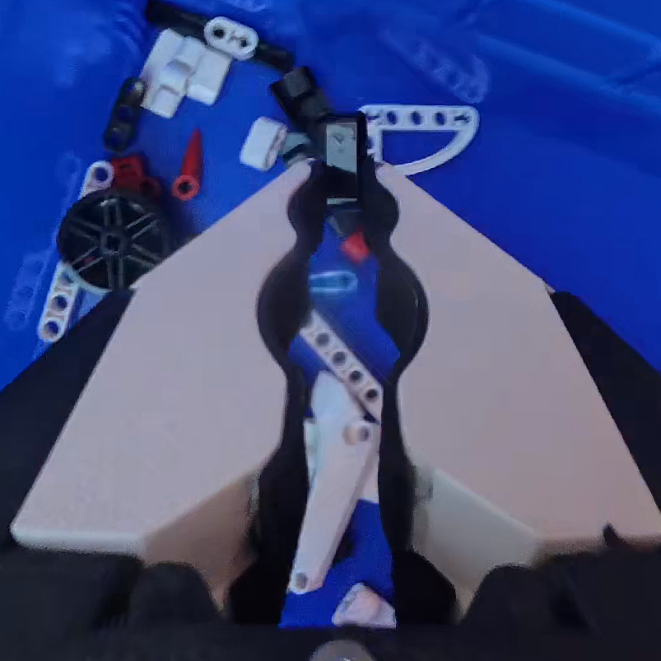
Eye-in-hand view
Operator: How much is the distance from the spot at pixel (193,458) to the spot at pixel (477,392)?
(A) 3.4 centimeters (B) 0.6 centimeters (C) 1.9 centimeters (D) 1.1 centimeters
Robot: A
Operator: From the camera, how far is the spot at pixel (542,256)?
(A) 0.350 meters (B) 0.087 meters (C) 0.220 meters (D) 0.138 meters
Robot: C
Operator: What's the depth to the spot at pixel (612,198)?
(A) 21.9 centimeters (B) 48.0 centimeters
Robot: A
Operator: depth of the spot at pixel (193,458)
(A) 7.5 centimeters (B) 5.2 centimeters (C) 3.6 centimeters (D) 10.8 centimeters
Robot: A
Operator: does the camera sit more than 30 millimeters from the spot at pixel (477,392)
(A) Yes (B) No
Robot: A
